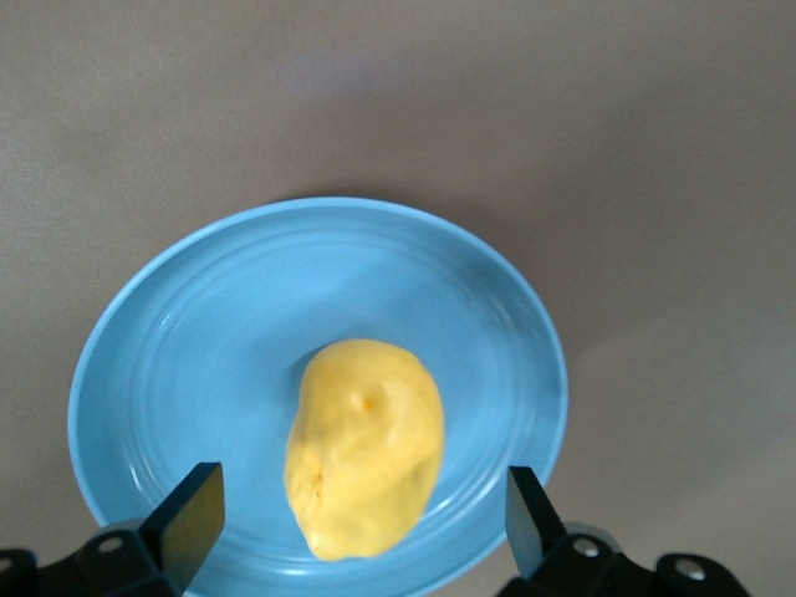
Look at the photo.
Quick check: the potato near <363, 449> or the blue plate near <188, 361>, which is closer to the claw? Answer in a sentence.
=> Looking at the potato near <363, 449> and the blue plate near <188, 361>, the one closer to the robot's fingers is the potato.
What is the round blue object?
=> A plate
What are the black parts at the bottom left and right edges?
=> Gripper fingers
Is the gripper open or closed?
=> Open
